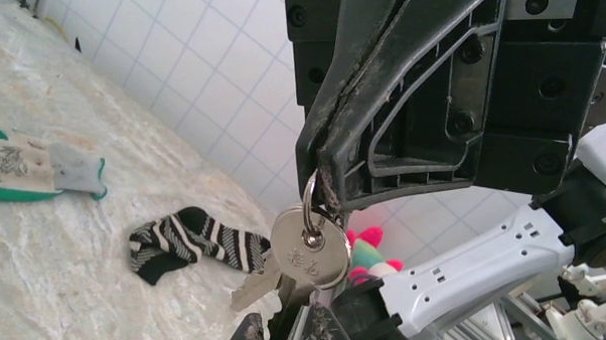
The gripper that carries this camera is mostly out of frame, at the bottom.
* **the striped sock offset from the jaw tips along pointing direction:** 34.1 centimetres
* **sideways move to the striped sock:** 14.6 centimetres left
